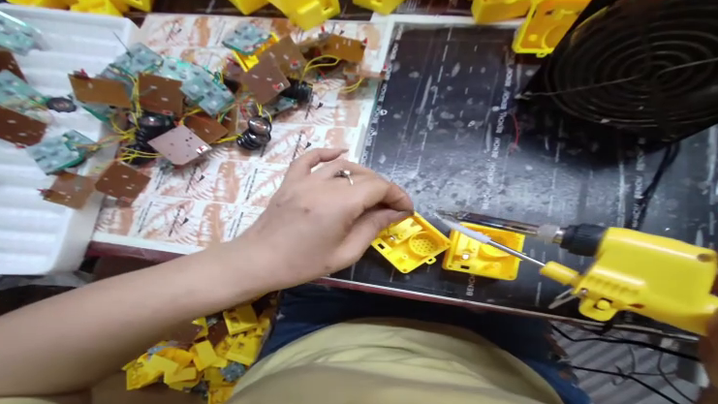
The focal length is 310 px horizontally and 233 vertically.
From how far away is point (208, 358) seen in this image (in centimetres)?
40.6

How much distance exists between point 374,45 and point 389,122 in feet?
0.36

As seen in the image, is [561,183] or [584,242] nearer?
[584,242]

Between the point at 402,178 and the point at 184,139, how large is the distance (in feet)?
0.62

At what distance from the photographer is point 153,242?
253 millimetres

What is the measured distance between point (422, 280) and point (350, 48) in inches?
10.62

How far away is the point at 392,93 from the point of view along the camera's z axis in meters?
0.29

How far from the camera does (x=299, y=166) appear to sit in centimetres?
20.6

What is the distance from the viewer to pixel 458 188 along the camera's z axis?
253mm

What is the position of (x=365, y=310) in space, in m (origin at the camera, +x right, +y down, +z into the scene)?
(0.009, 0.218, 0.443)

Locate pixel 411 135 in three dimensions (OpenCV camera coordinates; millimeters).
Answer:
(43, -72, 275)

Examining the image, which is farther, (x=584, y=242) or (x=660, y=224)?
(x=660, y=224)

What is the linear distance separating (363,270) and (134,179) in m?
0.23

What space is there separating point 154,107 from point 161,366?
451mm

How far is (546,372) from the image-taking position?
1.056ft

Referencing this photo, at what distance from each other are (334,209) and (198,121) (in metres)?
0.20

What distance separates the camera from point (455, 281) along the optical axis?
22.4cm

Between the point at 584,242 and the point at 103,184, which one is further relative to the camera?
the point at 103,184

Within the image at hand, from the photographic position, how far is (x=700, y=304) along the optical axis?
0.12 meters

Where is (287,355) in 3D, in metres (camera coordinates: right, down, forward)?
(-0.073, 0.210, 0.291)

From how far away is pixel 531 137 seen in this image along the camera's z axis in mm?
266
